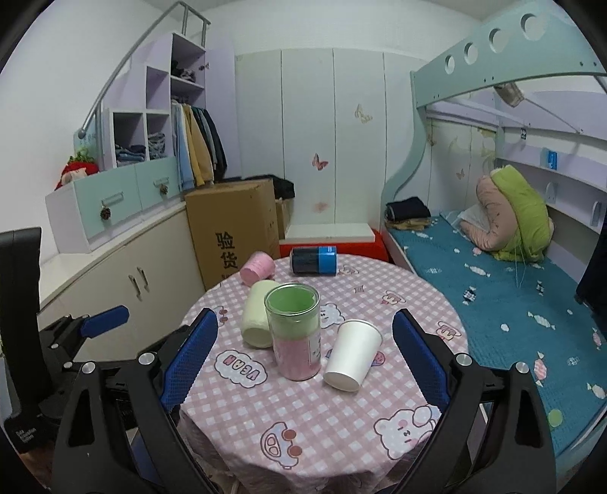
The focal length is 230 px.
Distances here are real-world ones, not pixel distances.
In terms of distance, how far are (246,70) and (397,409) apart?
82.10 inches

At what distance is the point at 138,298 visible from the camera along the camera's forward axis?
0.799 metres

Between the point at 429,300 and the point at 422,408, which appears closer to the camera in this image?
the point at 422,408

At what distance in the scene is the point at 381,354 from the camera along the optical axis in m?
0.338

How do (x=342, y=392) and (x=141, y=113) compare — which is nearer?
(x=342, y=392)

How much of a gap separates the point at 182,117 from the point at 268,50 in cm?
91.5

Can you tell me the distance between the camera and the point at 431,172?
5.413ft

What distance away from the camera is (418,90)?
1.300 metres

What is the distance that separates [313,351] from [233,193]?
98.8cm

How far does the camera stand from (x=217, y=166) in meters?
1.554

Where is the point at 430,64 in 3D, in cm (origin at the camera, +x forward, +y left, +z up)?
(99.7, -82.7, 118.4)

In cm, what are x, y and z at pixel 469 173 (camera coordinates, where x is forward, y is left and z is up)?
(159.6, -145.7, 64.7)

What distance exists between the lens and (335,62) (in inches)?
54.06

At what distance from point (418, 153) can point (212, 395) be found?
6.319 feet

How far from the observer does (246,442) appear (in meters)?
0.210

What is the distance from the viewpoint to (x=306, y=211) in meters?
1.887

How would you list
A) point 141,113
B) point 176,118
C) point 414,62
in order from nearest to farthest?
point 141,113 < point 176,118 < point 414,62

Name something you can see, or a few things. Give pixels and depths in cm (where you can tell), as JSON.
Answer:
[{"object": "teal mattress", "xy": [512, 304]}, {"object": "white paper cup", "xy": [353, 355], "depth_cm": 28.0}, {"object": "round table", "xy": [341, 417], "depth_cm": 24.2}, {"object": "cream cup", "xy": [257, 319], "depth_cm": 34.8}, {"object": "pink cup", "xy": [257, 268], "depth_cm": 53.4}, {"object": "blue band", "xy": [327, 260]}]
